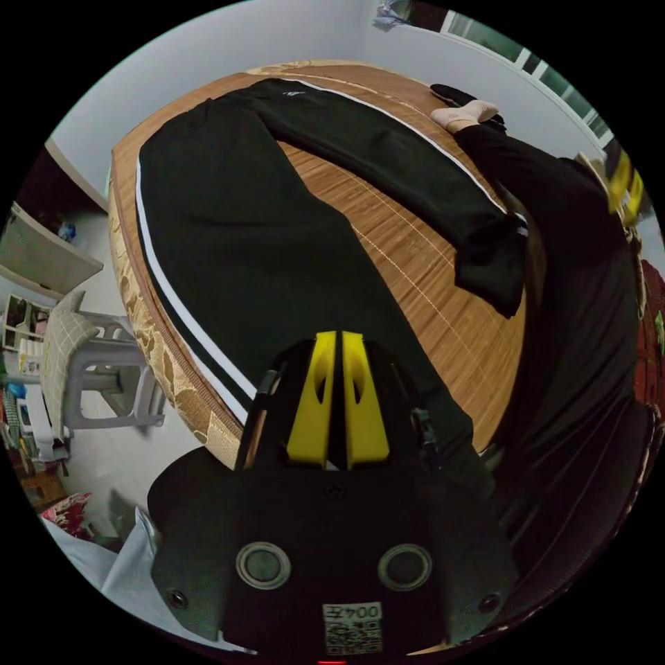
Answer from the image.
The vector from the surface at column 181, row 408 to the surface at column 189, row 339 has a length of 10.0 centimeters.
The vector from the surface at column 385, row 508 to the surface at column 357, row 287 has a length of 22.7 centimeters.
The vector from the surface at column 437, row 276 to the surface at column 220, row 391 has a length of 33.1 centimeters.
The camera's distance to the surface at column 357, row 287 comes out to 23.9 centimeters.
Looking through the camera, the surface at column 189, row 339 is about 20.6 centimeters away.
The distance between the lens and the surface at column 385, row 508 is 4.1 centimeters.
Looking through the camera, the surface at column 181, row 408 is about 21.1 centimeters away.
